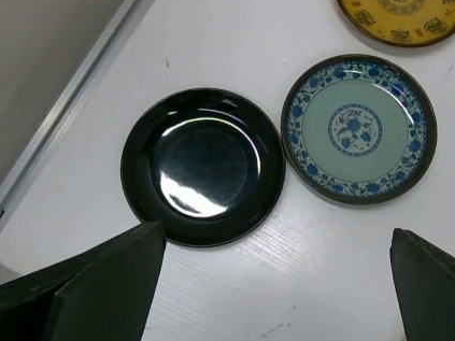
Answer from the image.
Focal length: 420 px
(1) width of the teal-blue patterned plate at (359, 126) less than 0.1 m? Yes or no?
Solution: No.
(2) So in this shot, is the teal-blue patterned plate at (359, 126) right or left of the glossy black plate at (201, 157)?
Solution: right
